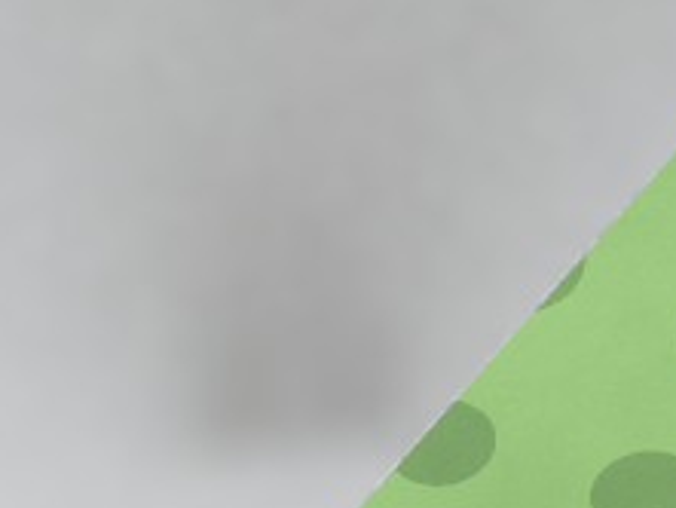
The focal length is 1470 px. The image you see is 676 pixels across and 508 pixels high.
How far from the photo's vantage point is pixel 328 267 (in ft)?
0.389

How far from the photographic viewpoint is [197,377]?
0.124 meters

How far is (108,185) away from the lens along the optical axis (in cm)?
11.4

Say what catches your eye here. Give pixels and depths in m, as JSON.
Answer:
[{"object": "box", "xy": [178, 200], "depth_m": 0.115}]

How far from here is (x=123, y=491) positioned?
5.15 inches
